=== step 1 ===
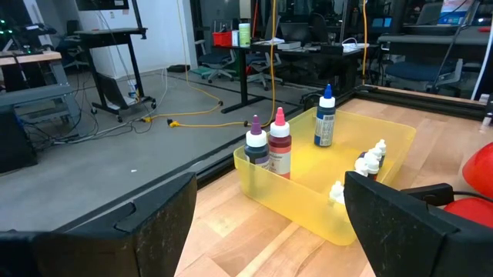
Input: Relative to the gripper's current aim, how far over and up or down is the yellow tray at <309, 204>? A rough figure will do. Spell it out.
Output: six centimetres right, then eleven centimetres down
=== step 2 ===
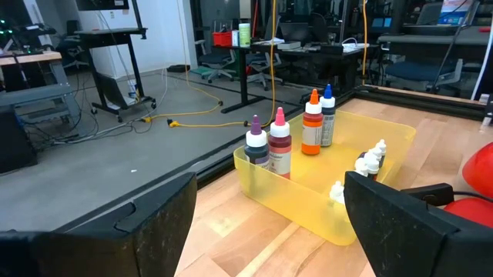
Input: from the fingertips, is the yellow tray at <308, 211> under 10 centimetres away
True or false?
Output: false
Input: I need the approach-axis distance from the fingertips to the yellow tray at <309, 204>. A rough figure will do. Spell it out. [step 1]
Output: fifteen centimetres
